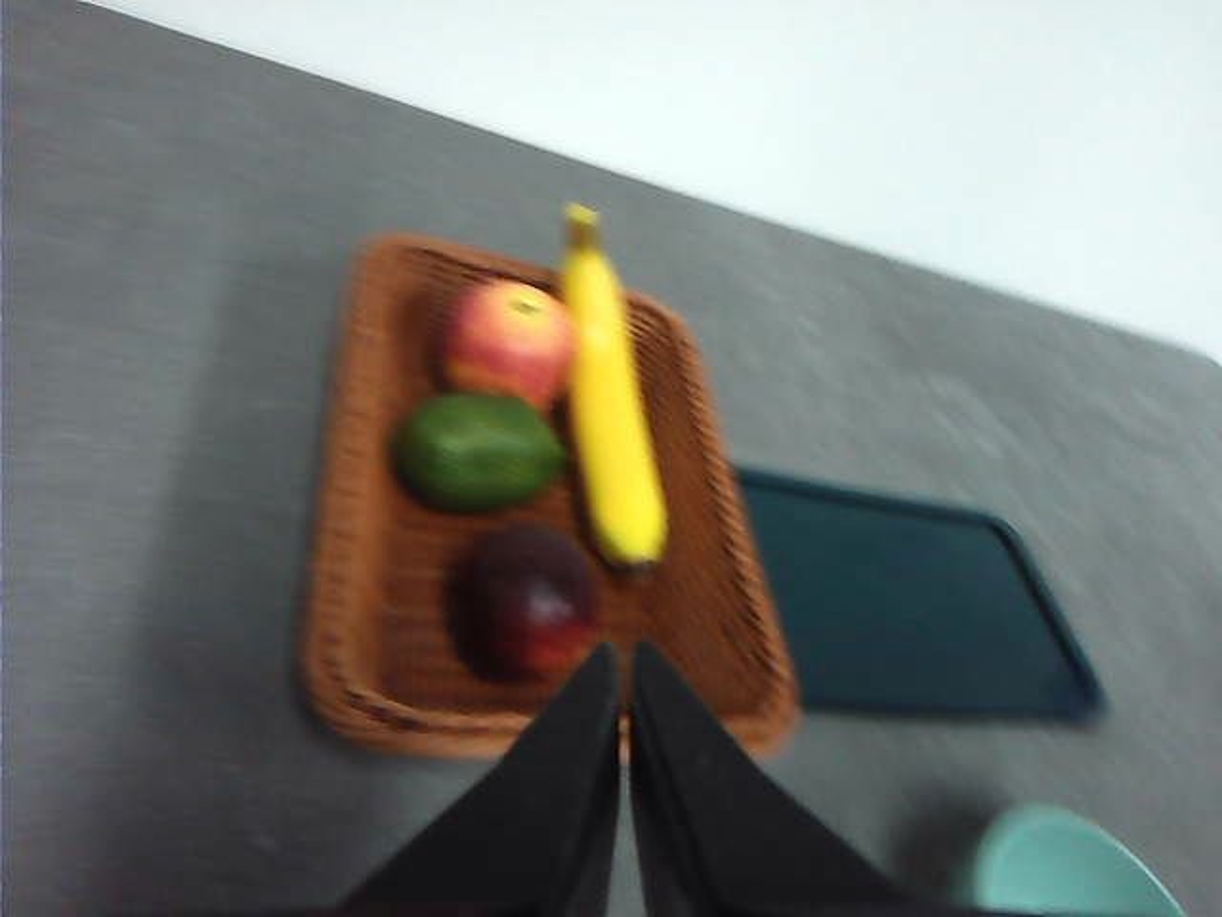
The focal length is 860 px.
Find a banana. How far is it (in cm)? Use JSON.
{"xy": [625, 505], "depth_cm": 41.6}
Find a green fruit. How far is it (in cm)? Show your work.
Location: (472, 453)
Edge pixels: (394, 452), (564, 452)
Size in the image = 564 − 394 = 170 px
Real size ≈ 7.8 cm
Distance from the camera = focal length × real size ÷ size in the image = 860 × 7.8 ÷ 170 = 39.5 cm
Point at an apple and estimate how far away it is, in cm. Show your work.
Location: (506, 339)
Edge pixels: (445, 325), (571, 355)
Size in the image = √((571 − 445)² + (355 − 325)²) = 130 px
Real size ≈ 6.5 cm
Distance from the camera = focal length × real size ÷ size in the image = 860 × 6.5 ÷ 130 = 43.0 cm
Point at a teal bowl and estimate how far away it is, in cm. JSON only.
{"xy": [1041, 860], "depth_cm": 40.6}
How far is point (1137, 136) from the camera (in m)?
0.832
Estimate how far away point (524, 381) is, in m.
0.427
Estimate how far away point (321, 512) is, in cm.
40.0
